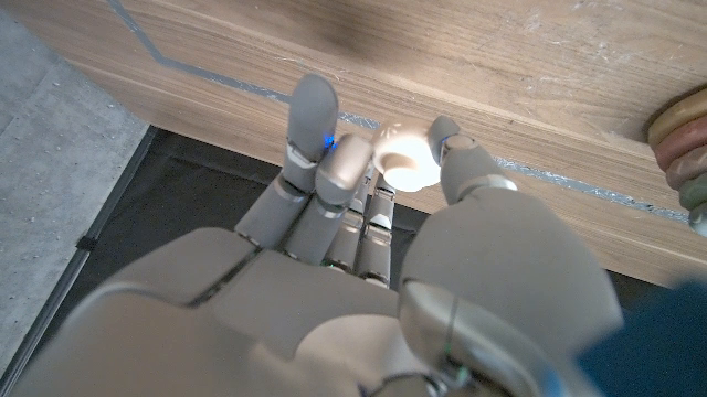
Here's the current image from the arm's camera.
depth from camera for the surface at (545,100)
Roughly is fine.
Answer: 22 centimetres
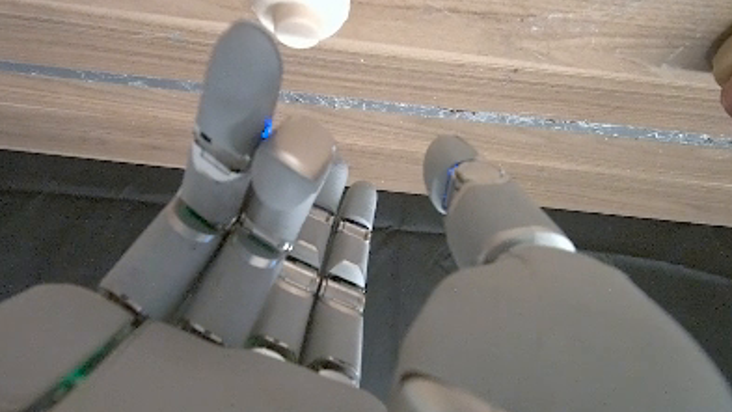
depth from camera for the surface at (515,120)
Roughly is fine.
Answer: 38 centimetres
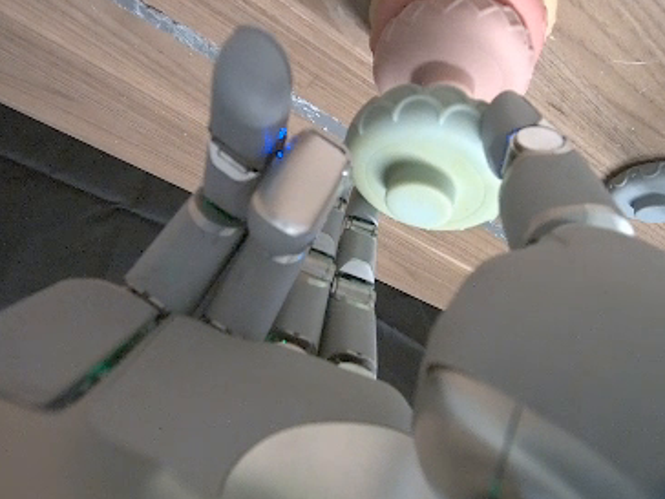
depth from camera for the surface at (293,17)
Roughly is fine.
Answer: 25 centimetres
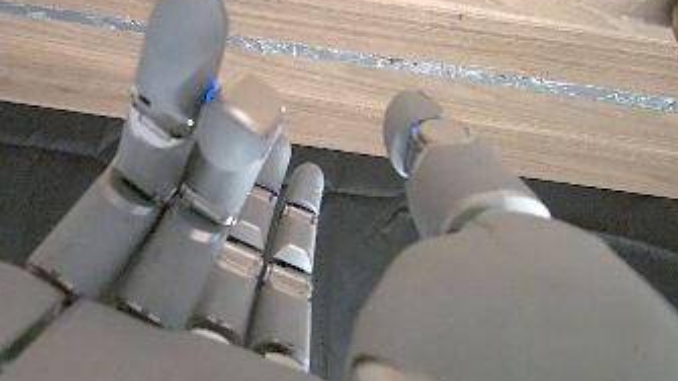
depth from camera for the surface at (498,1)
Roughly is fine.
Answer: 28 centimetres
